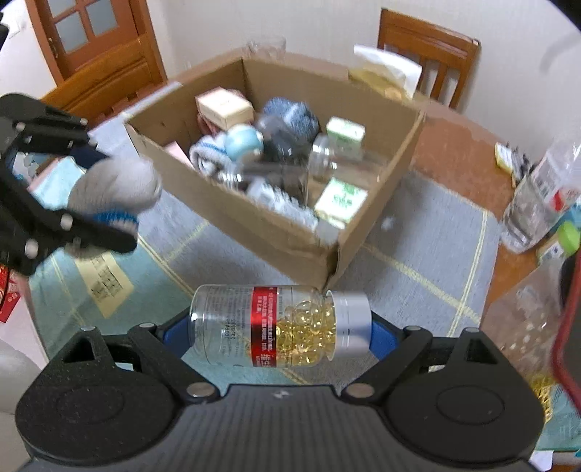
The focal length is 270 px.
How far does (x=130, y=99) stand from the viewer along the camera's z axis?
0.597m

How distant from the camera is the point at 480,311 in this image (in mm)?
234

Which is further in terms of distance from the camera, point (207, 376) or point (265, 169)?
point (265, 169)

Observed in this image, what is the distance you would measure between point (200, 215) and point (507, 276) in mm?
401

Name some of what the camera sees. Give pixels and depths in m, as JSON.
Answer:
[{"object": "paper slip", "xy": [105, 283], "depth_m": 0.272}, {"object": "wooden table", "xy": [457, 152], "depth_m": 0.374}, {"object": "glove", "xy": [112, 188], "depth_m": 0.130}, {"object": "grey checked mat", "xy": [428, 254], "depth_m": 0.274}]

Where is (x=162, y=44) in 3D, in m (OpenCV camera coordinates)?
(-0.924, -1.597, 1.511)

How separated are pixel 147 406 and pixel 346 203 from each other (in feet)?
0.903

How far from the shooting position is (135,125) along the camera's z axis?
0.273m

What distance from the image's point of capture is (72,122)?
0.135m

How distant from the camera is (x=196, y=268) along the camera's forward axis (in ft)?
0.914

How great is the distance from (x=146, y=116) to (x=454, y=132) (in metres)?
0.520

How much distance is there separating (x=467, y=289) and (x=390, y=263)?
0.329ft

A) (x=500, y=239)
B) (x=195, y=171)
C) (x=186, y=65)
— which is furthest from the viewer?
(x=186, y=65)

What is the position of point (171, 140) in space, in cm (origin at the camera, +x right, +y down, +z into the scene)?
(-15.3, -15.1, 33.5)

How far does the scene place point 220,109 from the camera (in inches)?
11.47

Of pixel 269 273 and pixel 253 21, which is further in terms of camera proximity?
pixel 253 21

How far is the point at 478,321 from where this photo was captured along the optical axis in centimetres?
22.9

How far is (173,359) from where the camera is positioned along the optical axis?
0.068 m
